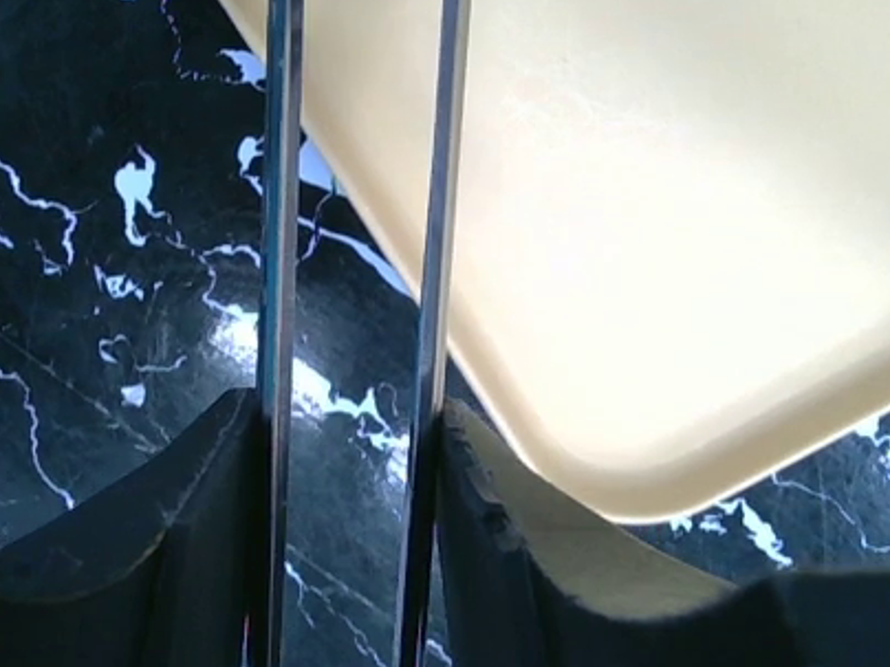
In a straight line, how far is the yellow tray located at [761, 188] from the fingertips? Answer in a sentence.
=> Distance is 12.2 centimetres.
